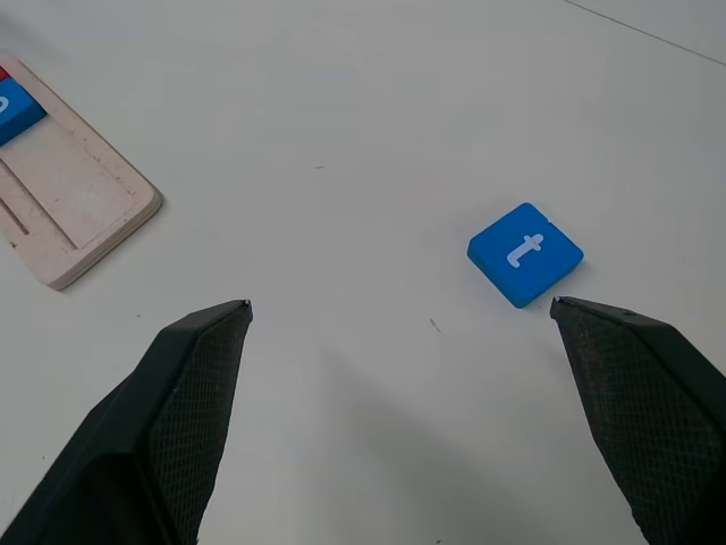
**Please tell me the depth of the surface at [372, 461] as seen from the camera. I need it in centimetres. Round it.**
14

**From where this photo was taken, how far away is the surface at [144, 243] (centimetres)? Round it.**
19

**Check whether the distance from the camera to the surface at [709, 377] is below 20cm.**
yes

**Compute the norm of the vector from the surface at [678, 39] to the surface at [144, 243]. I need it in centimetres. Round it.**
26

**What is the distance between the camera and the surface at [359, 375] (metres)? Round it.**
0.15

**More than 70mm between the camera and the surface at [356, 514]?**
yes

